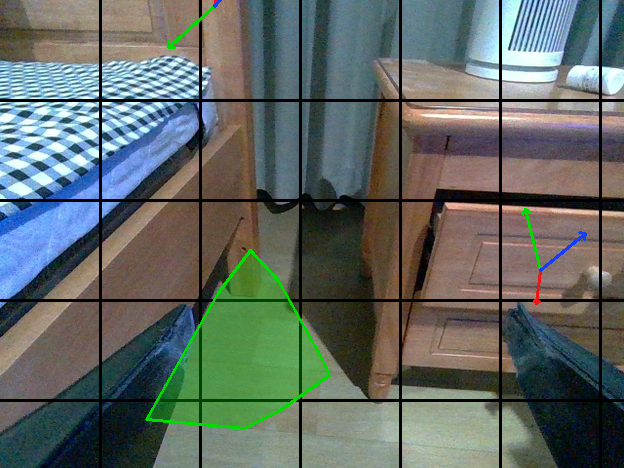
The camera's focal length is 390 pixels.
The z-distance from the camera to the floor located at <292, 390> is 25.8 inches.
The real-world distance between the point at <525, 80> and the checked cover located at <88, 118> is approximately 21.3 inches.
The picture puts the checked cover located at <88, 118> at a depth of 13.0 inches.
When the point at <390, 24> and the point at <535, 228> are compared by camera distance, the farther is the point at <390, 24>.
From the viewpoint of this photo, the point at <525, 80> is 21.1 inches away.
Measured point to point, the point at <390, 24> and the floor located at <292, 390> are 32.6 inches apart.
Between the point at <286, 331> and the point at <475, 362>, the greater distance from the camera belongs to the point at <286, 331>.
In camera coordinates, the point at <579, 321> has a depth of 19.0 inches.
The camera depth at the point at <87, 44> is 23.6 inches.
